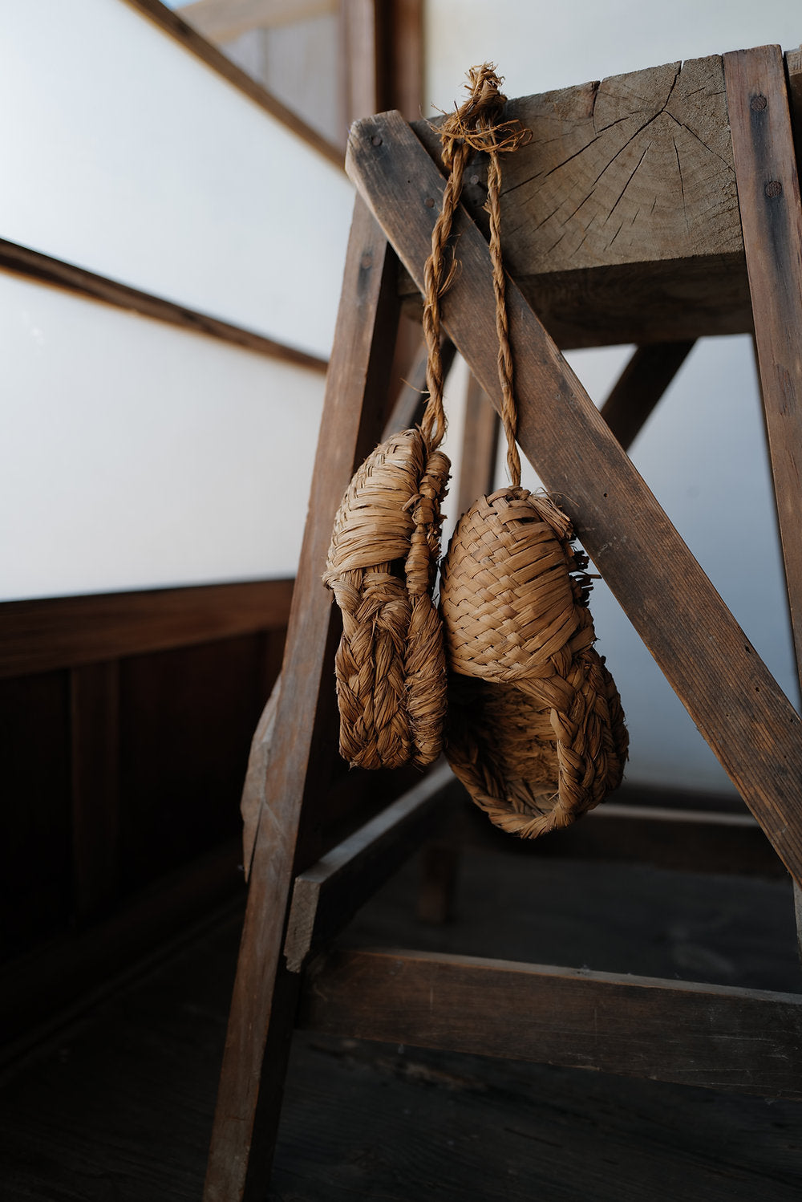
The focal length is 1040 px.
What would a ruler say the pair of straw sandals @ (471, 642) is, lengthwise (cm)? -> 28.0 cm
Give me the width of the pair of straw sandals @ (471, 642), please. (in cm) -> 19.1 cm
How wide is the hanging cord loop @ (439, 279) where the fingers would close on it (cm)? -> 5.0 cm
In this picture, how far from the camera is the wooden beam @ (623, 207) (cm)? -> 76.3 cm
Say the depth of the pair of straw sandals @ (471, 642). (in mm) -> 686 mm
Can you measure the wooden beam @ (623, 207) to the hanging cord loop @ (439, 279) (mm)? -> 144 mm
